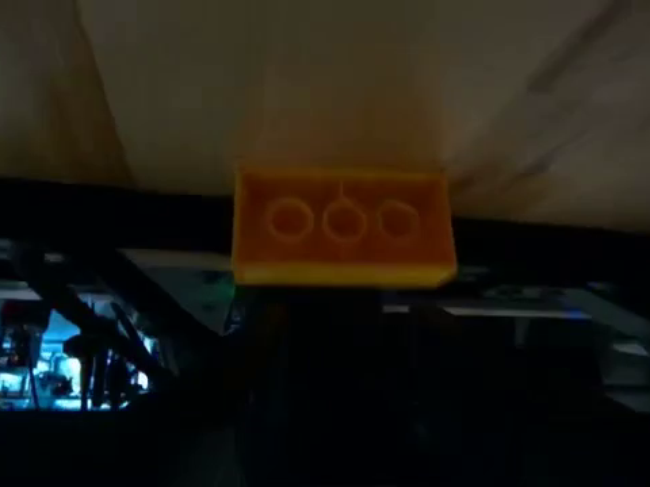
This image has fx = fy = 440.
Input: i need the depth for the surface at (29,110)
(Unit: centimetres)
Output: The depth is 10.2 cm.
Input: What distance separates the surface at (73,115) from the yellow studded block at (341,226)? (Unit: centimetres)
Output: The distance is about 7.4 cm.
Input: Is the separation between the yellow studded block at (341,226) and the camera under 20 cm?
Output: yes
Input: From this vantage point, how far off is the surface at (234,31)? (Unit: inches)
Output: The camera is 3.3 in from the surface at (234,31).
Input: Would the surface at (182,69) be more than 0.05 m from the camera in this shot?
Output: yes
